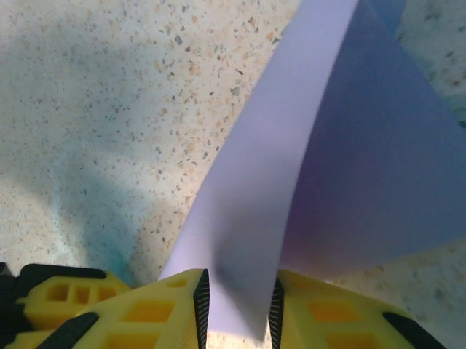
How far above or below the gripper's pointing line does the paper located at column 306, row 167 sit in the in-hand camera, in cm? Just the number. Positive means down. -3.5
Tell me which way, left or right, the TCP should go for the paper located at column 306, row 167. right
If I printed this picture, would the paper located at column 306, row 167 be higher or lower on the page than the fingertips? higher
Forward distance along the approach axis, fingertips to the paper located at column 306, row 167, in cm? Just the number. 1.6
